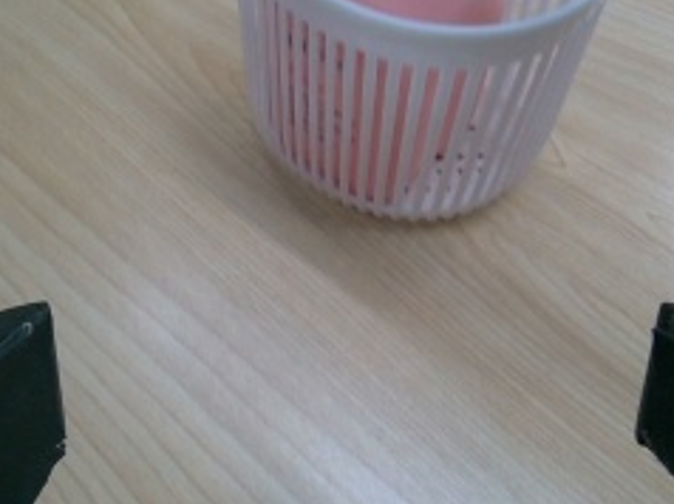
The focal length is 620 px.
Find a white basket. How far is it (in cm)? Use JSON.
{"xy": [417, 151], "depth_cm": 19.9}
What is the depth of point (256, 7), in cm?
19.9
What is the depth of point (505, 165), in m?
0.214
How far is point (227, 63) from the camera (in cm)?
30.3
